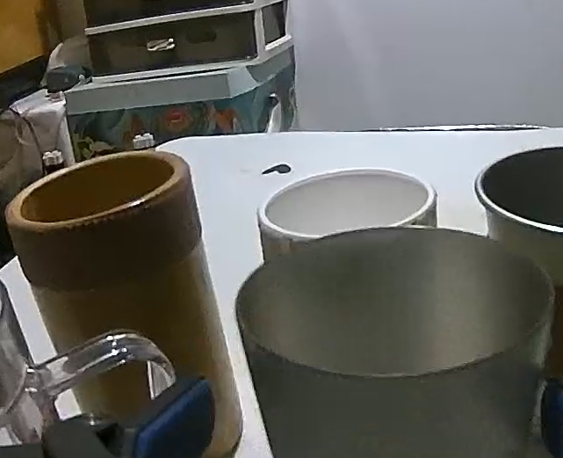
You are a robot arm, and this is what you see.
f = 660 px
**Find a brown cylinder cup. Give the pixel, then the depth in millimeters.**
(116,287), 217 millimetres

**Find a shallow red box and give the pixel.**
can't see any shallow red box

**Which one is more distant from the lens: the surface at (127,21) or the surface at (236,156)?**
the surface at (127,21)

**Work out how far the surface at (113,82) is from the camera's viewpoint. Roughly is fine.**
about 1069 millimetres

